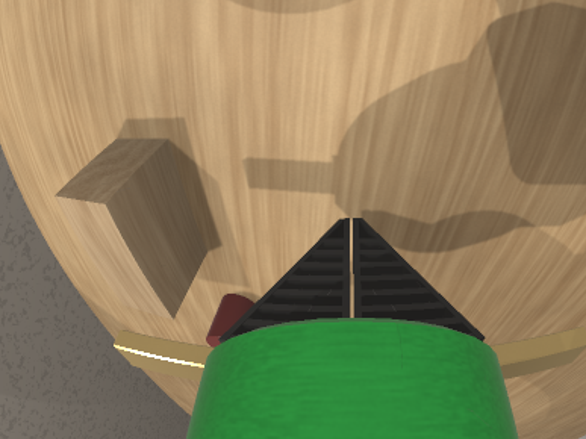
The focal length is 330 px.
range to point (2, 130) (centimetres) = 14.7
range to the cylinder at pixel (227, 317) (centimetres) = 16.6
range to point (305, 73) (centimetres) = 9.0
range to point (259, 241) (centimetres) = 14.3
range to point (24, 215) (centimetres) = 33.8
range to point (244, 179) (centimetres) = 12.2
